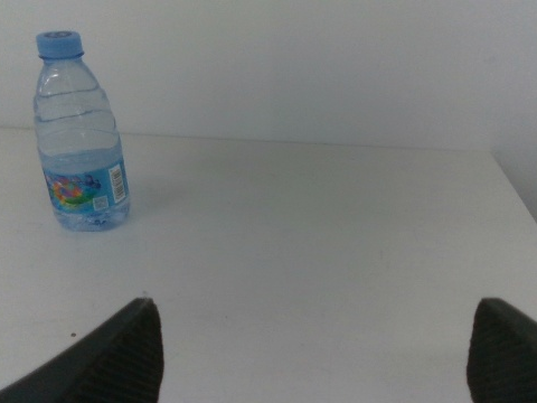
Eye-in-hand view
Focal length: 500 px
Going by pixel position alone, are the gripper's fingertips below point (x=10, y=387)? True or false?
False
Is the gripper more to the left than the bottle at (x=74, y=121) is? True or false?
False
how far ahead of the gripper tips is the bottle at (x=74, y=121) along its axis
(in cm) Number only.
29
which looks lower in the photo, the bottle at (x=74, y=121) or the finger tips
The finger tips
